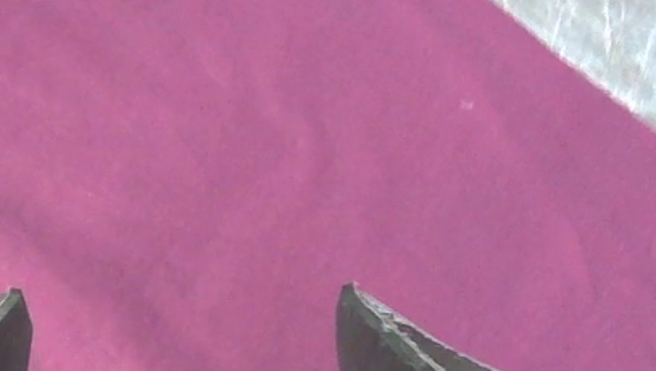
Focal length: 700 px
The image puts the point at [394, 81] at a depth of 38.0 centimeters.
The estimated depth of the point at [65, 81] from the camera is 33.0 centimeters.
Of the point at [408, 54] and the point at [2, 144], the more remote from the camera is the point at [408, 54].
